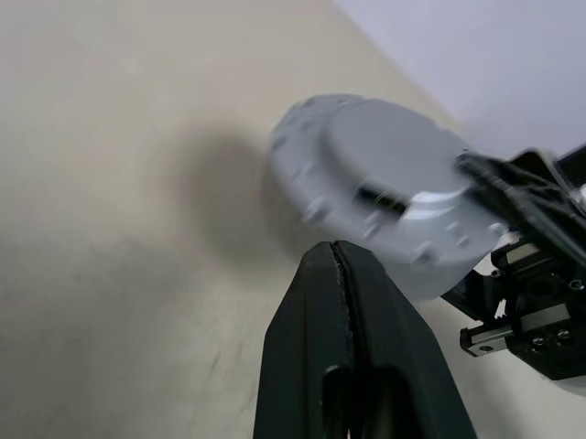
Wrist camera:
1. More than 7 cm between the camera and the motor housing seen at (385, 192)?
Yes
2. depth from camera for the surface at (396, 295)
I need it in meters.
0.071 m
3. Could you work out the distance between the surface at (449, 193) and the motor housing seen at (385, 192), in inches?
0.9 in
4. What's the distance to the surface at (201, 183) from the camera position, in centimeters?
19.9 cm
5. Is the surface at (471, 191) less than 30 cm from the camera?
Yes
